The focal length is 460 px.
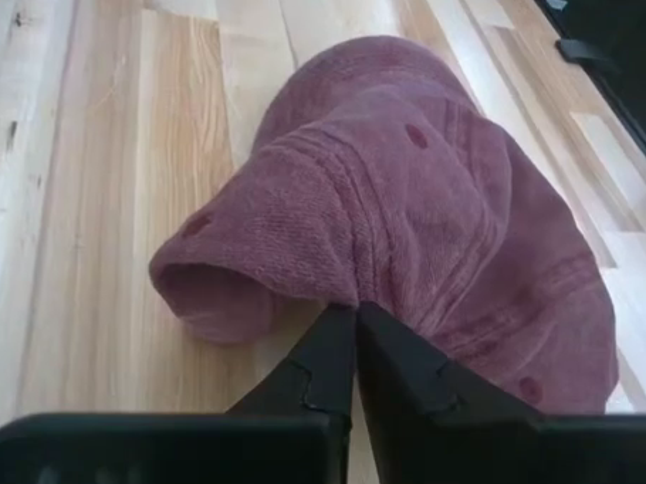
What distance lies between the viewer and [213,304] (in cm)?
13.9

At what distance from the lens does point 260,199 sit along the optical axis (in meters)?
0.113

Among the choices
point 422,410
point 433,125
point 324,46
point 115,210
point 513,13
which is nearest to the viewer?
point 422,410

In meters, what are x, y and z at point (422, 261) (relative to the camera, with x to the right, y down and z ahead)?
(0.026, 0.005, 0.123)

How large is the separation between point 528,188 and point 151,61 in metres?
0.196

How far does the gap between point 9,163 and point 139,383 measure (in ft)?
0.351

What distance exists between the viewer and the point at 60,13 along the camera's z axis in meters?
0.238

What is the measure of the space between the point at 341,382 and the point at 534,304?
4.07 inches

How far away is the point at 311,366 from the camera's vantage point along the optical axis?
0.232 ft

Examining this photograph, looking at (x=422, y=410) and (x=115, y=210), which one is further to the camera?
(x=115, y=210)

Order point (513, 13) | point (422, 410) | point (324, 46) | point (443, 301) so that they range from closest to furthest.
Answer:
point (422, 410) → point (443, 301) → point (324, 46) → point (513, 13)

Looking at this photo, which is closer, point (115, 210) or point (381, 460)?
point (381, 460)

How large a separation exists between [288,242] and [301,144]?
0.029 metres

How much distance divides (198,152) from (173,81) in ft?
0.163

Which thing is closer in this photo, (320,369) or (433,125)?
(320,369)

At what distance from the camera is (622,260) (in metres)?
0.275

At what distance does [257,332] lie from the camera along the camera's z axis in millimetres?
154

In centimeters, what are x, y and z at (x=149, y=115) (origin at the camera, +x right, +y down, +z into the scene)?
(-8.4, -6.1, 22.0)

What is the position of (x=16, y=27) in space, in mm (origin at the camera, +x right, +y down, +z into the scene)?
(-152, -106, 223)

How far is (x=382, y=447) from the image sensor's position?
8.3 centimetres

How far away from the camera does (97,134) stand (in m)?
0.204

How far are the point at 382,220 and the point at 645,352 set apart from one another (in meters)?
0.206

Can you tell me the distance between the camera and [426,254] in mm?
124
